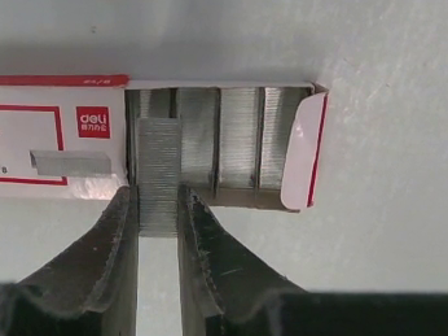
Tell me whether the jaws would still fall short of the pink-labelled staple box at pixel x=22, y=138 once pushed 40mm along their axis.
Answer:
No
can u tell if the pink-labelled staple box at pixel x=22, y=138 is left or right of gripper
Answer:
left
